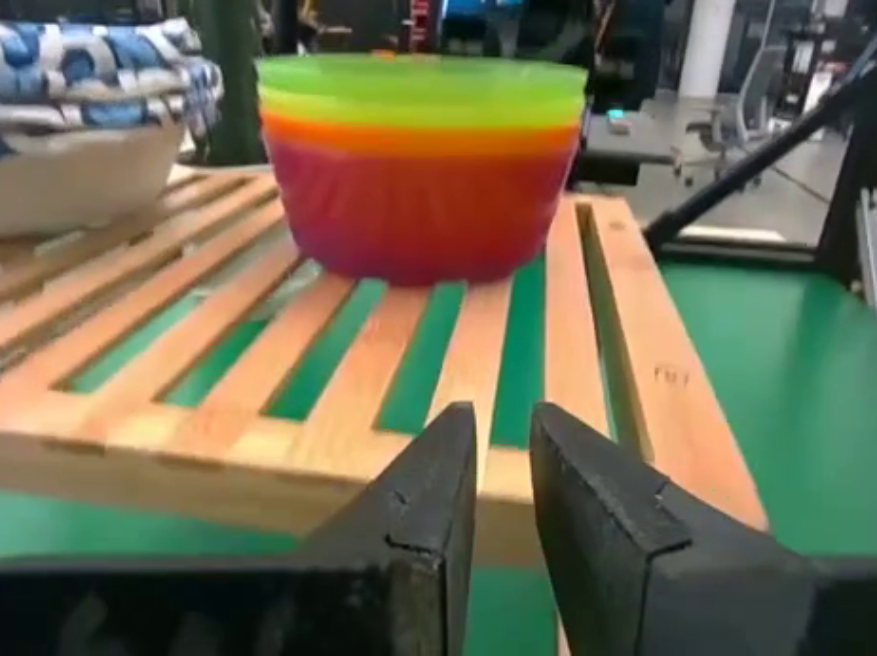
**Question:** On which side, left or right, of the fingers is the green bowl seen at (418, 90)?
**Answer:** left

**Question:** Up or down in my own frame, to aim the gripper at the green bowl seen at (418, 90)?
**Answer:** up

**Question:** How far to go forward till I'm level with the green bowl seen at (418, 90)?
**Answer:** 0.099 meters

